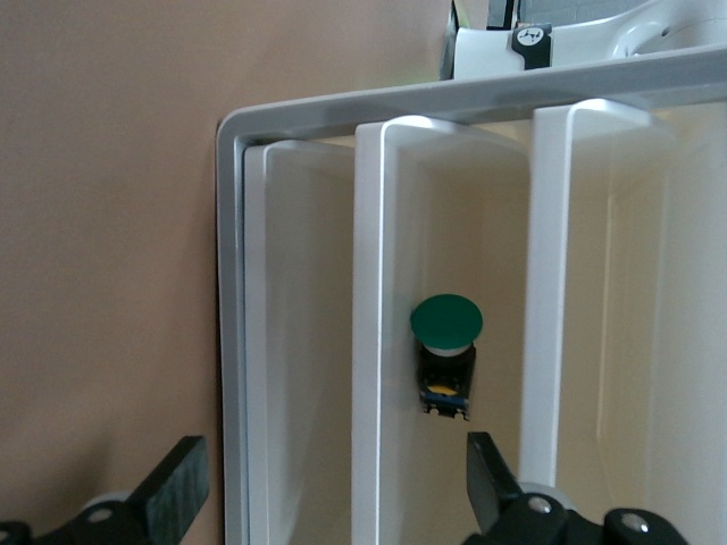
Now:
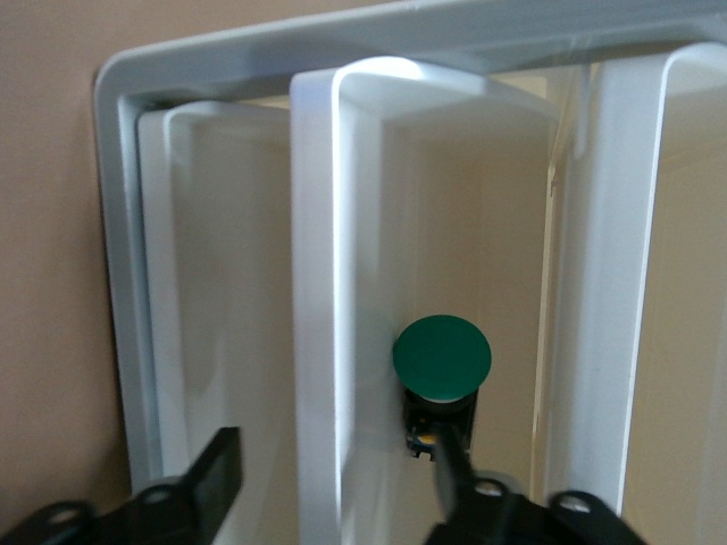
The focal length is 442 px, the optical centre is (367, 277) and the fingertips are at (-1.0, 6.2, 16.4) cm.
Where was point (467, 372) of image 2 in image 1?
[464, 332]
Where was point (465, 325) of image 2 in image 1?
[463, 299]
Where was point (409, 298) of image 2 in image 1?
[424, 281]
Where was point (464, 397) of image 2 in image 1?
[463, 353]
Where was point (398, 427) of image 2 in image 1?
[413, 384]
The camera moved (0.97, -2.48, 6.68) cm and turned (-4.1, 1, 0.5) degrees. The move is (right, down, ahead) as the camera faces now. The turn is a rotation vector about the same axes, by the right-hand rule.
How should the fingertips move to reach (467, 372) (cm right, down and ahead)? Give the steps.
Same point in image 1: (464, 332)
Lens distortion: small
Corrected for the turn = (464, 332) rotated by (4.1, -1, -0.5) degrees = (456, 299)
Parallax in y = 299 − 372 = -73 px
Pixels from centre = 299 − 277 = 22 px
Depth = (focal length × move down − pixels from centre × move ahead) / parallax = (442 × (-2.48) − 22 × 6.68) / (-73) = (-1096.16 − 146.96) / (-73) = -1243.12 / (-73) = 17.0 cm
Right of the camera = (x − centre x) × depth / focal length = (467 − 367) × 17.0 / 442 = 3.8 cm
Down from the camera = (y − centre y) × depth / focal length = (372 − 277) × 17.0 / 442 = 3.7 cm
From the fingertips = (right, down, depth) − fingertips = (3.8, 3.7, 17.0) − (-1.0, 6.2, 16.4) = (4.8, -2.5, 0.6) cm
Is that point where the fingertips would close? no
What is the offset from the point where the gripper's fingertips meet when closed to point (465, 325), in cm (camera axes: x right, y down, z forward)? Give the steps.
Same point in image 1: (463, 299)
Lens distortion: small
Corrected for the turn = (463, 299) rotated by (4.1, -1, -0.5) degrees = (455, 267)
Parallax in y = 267 − 325 = -58 px
Pixels from centre = 267 − 277 = -10 px
Depth = (focal length × move down − pixels from centre × move ahead) / parallax = (442 × (-2.48) − (-10) × 6.68) / (-58) = (-1096.16 − (-66.8)) / (-58) = -1029.36 / (-58) = 17.7 cm
Right of the camera = (x − centre x) × depth / focal length = (465 − 367) × 17.7 / 442 = 3.9 cm
Down from the camera = (y − centre y) × depth / focal length = (325 − 277) × 17.7 / 442 = 1.9 cm
From the fingertips = (right, down, depth) − fingertips = (3.9, 1.9, 17.7) − (-1.0, 6.2, 16.4) = (4.9, -4.3, 1.3) cm
Is that point where the fingertips would close? no
